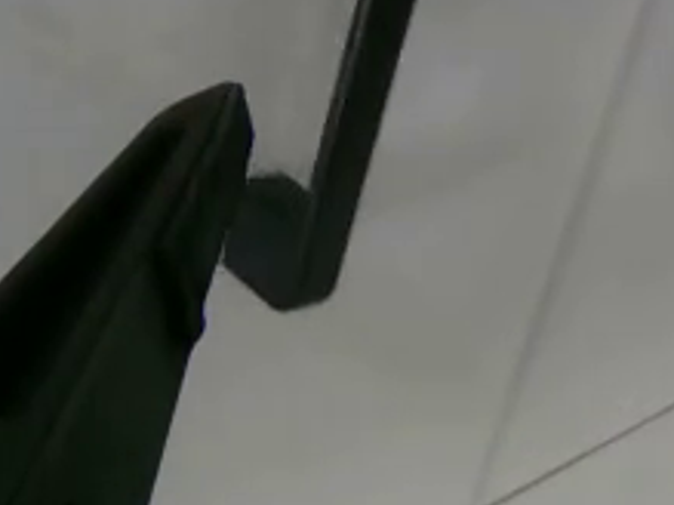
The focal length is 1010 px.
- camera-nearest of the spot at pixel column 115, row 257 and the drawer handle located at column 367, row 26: the spot at pixel column 115, row 257
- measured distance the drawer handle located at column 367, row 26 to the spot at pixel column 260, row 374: 3 in
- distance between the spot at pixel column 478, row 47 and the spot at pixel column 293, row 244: 2 in
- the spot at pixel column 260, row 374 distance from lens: 9 in
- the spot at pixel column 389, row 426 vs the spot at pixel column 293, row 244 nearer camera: the spot at pixel column 293, row 244
